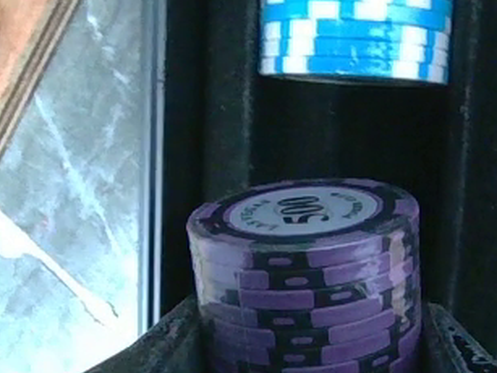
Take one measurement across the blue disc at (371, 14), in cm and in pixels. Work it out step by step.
Physical size ~ 3.7 cm
Edges: (261, 9), (448, 18)
Size in pixels = sqrt((448 - 261)**2 + (18 - 9)**2) = 187 px
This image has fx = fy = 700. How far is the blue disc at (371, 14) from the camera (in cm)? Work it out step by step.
Depth = focal length * physical size / size in pixels = 700 * 3.7 / 187 = 13.9 cm
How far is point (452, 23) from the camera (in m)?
0.148
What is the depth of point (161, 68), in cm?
13.3
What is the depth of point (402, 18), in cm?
13.1
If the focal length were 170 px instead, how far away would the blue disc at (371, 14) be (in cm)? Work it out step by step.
Depth = focal length * physical size / size in pixels = 170 * 3.7 / 187 = 3.4 cm
